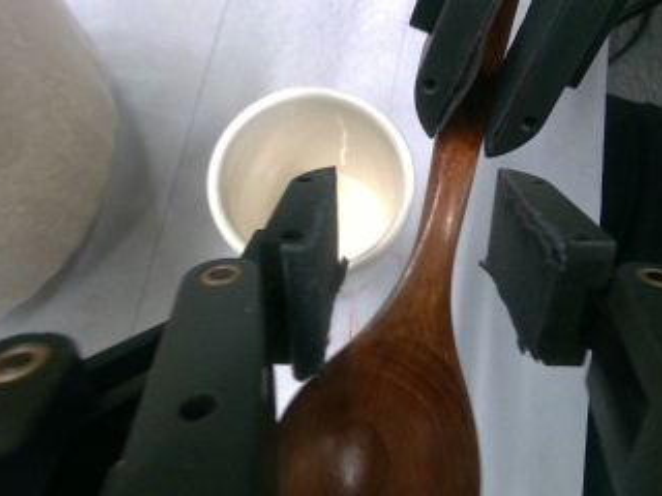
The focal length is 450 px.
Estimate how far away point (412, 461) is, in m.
0.074
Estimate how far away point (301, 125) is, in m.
0.152
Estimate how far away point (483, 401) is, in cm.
19.1
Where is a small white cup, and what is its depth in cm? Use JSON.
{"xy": [307, 129], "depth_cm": 15.4}
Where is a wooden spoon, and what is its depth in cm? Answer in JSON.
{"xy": [377, 428], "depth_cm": 7.4}
